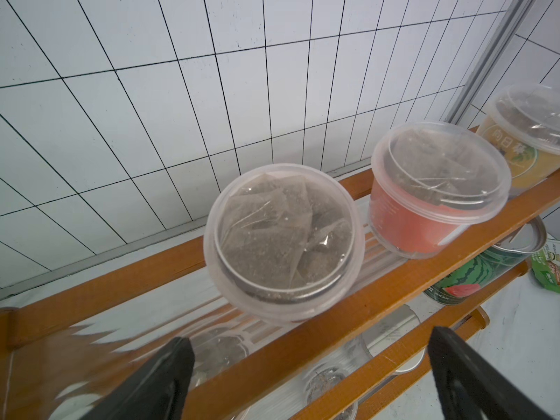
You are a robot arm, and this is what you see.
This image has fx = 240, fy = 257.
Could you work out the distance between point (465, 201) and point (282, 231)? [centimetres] ~9.8 cm
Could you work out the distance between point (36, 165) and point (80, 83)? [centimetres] ~13.7 cm
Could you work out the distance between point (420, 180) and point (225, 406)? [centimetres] ~15.1 cm
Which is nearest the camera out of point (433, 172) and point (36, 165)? Point (433, 172)
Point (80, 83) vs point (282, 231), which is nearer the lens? Point (282, 231)
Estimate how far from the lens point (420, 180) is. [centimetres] ~12.7 cm
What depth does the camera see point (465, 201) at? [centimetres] ~11.9 cm
